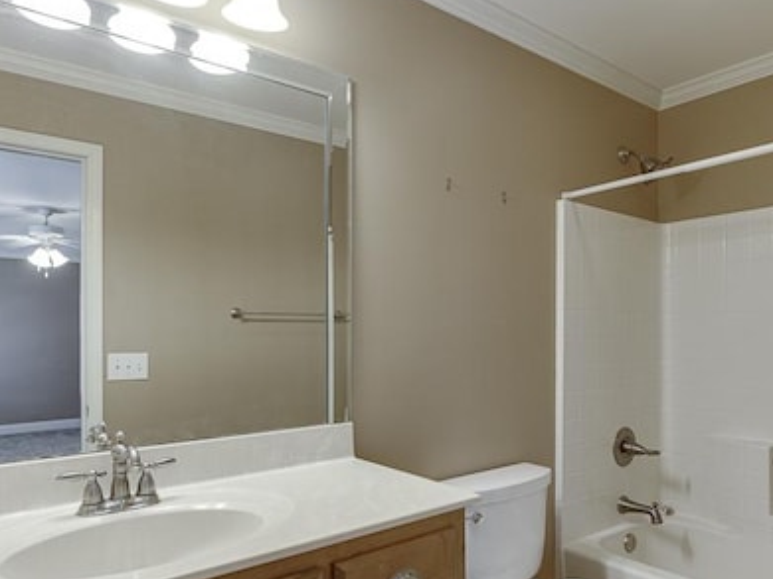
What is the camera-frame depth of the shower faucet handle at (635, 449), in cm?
258.0
